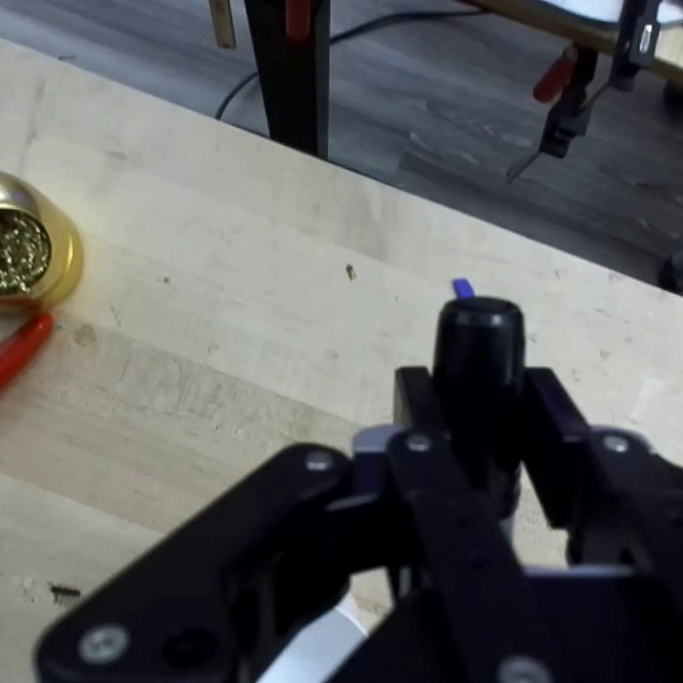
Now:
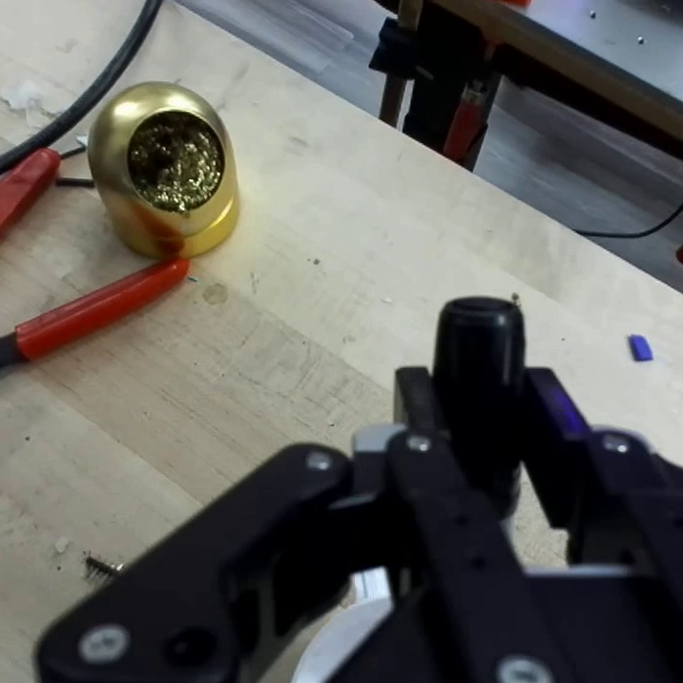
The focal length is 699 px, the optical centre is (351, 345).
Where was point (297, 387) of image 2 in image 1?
[179, 402]
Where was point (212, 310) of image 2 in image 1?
[86, 351]
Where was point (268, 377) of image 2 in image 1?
[152, 399]
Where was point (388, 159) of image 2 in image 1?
[207, 153]
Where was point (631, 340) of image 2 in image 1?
[455, 283]
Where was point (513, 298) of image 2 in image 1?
[348, 269]
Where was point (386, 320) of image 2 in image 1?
[241, 320]
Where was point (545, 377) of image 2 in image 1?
on the gripper
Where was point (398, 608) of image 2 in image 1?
on the gripper
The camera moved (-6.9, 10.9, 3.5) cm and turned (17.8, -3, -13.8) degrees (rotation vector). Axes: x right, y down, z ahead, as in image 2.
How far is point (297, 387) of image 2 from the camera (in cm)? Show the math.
Same point in image 1: (179, 402)
Lens distortion: small
Without the rotation = (179, 402) rotated by (-17.8, 3, 13.8) degrees = (171, 587)
Parallax in y = 587 − 387 = 200 px
Pixels from centre = 587 − 345 = 242 px
Depth = (focal length × move down − pixels from centre × move ahead) / parallax = (699 × 10.9 − 242 × 3.5) / 200 = (7619.1 − 847) / 200 = 6772.1 / 200 = 33.9 cm
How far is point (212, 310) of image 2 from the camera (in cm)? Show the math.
Same point in image 1: (86, 351)
Lens distortion: small
Without the rotation = (86, 351) rotated by (-17.8, 3, 13.8) degrees = (98, 509)
Parallax in y = 509 − 310 = 199 px
Pixels from centre = 509 − 345 = 164 px
Depth = (focal length × move down − pixels from centre × move ahead) / parallax = (699 × 10.9 − 164 × 3.5) / 199 = (7619.1 − 574) / 199 = 7045.1 / 199 = 35.4 cm
